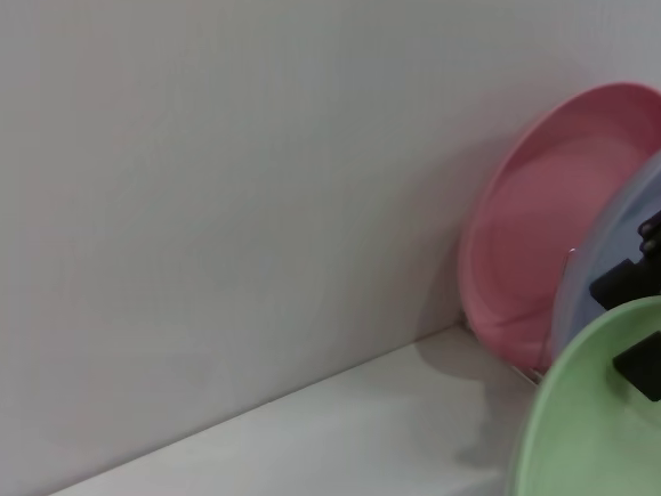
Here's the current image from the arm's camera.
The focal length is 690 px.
Give the depth of the spot at pixel <404, 346> relative to the camera. Use centimeters. -> 52.7
What's the z-distance of the spot at pixel <33, 53> from the camera? Use centimeters. -> 29.9
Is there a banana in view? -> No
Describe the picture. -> Black gripper fingers are at the rim of a green plate, with a blue plate and a pink plate standing upright behind it on a white surface near a plain pale wall.
Does the pink plate @ <561, 226> lie farther from the camera than the spot at pixel <119, 39>? Yes or no? -> Yes
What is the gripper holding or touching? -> A green plate
From where the camera sits, does the spot at pixel <79, 388> lie nearer than the spot at pixel <105, 40>? Yes or no? -> No
